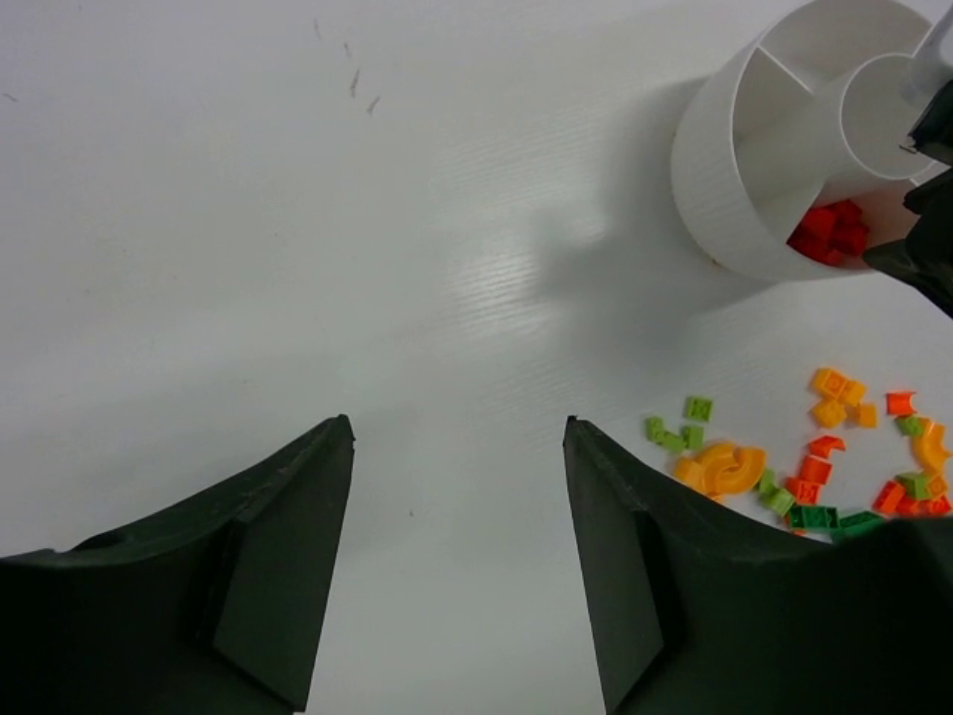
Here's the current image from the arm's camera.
Operator: How far across, left or right, is the small red plastic brick at (898, 401) from the jaws, in mm? Answer in a sentence.
Robot: That's 309 mm to the right.
Operator: Would moving the gripper 300 mm in its pointing direction leave it still before the small red plastic brick at (898, 401)?
Robot: no
